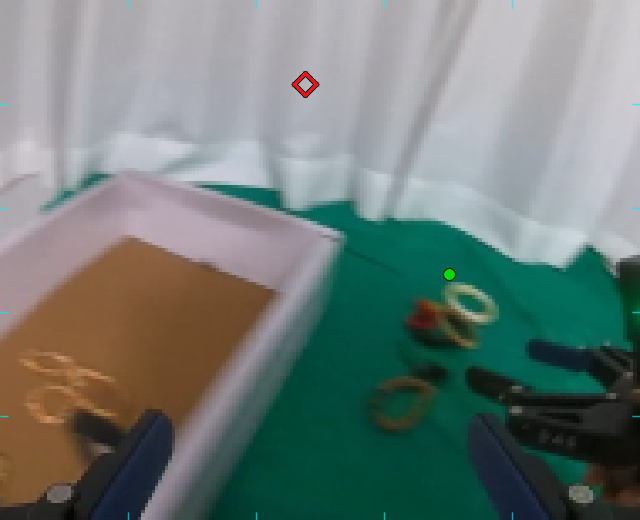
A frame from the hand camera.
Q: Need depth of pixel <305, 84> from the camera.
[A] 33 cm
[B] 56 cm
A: [B]
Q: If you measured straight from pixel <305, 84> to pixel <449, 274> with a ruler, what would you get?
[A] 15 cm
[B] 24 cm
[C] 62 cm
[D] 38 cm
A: [D]
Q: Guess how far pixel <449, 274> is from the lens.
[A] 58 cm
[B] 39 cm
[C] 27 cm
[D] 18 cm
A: [A]
